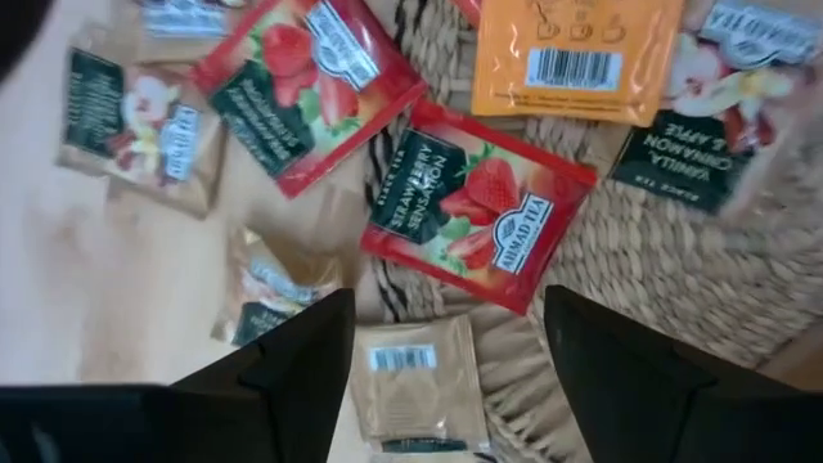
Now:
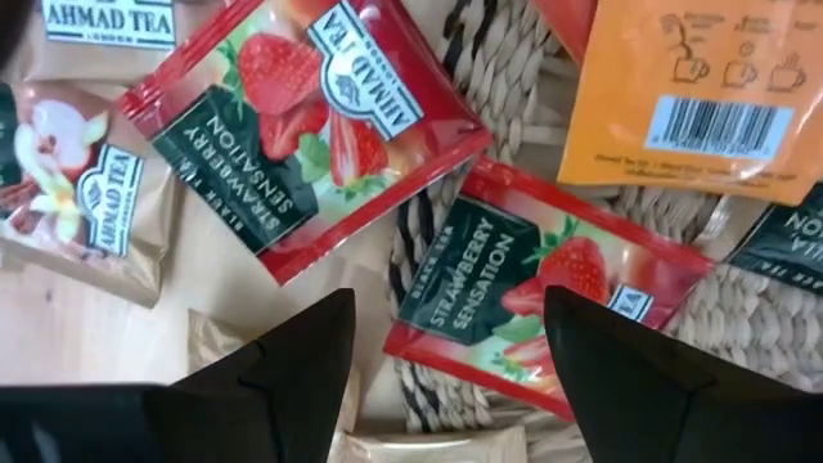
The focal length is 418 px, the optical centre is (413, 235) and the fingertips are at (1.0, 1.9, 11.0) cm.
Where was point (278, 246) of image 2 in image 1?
[288, 171]
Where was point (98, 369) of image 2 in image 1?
[167, 269]
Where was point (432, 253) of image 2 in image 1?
[391, 171]
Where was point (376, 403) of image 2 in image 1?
[361, 300]
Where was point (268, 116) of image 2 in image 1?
[280, 78]
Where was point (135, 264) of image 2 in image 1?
[194, 187]
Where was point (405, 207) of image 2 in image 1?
[374, 142]
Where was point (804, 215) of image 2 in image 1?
[655, 135]
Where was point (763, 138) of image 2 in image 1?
[605, 75]
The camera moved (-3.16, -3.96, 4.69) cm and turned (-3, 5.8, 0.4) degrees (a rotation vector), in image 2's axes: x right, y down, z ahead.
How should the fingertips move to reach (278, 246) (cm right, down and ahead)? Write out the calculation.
Match in image 1: (288, 171)
Lens distortion: small
Corrected for the turn = (288, 171) rotated by (3, -5.8, -0.4) degrees = (238, 147)
Disparity in y = 147 - 246 = -99 px
Pixels from centre = 147 - 235 = -88 px
Depth = (focal length * move down - pixels from centre * move ahead) / disparity = (418 * (-3.96) - (-88) * 4.69) / (-99) = (-1655.28 - (-412.72)) / (-99) = -1242.56 / (-99) = 12.6 cm
Right of the camera = (x - centre x) * depth / focal length = (278 - 413) * 12.6 / 418 = -4.1 cm
Down from the camera = (y - centre y) * depth / focal length = (246 - 235) * 12.6 / 418 = 0.3 cm
From the fingertips = (right, down, depth) - fingertips = (-4.1, 0.3, 12.6) - (1.0, 1.9, 11.0) = (-5.1, -1.6, 1.6) cm
Would the fingertips close on that exact spot? no
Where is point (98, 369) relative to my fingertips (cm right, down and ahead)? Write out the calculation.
Match in image 1: (167, 269)
Lens distortion: small
Corrected for the turn = (167, 269) rotated by (3, -5.8, -0.4) degrees = (107, 251)
Disparity in y = 251 - 369 = -118 px
Pixels from centre = 251 - 235 = 16 px
Depth = (focal length * move down - pixels from centre * move ahead) / disparity = (418 * (-3.96) - 16 * 4.69) / (-118) = (-1655.28 - 75.04) / (-118) = -1730.32 / (-118) = 14.7 cm
Right of the camera ≈ -11.3 cm
Down from the camera ≈ 4.8 cm
From the fingertips = (right, down, depth) - fingertips = (-11.3, 4.8, 14.7) - (1.0, 1.9, 11.0) = (-12.3, 2.9, 3.7) cm
Would the fingertips close on that exact spot? no
